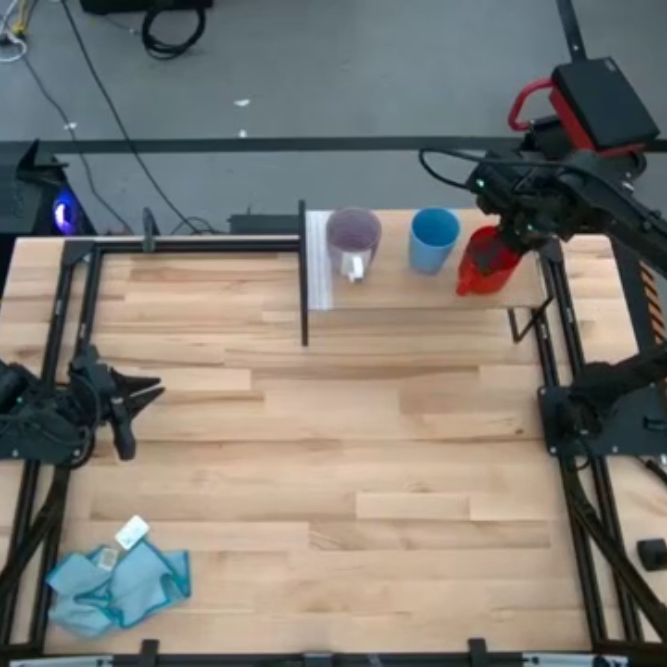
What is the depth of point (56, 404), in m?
0.833
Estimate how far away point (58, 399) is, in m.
0.833
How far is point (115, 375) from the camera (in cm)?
87.7
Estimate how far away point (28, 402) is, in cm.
78.2
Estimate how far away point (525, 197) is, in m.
0.705
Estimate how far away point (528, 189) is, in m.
0.702
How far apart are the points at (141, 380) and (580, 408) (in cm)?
68.3
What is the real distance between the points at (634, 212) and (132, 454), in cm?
71.7
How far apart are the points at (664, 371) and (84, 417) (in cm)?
79.2
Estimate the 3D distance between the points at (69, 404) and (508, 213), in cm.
66.5
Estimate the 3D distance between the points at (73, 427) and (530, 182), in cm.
69.1
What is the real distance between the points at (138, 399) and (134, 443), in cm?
8.0
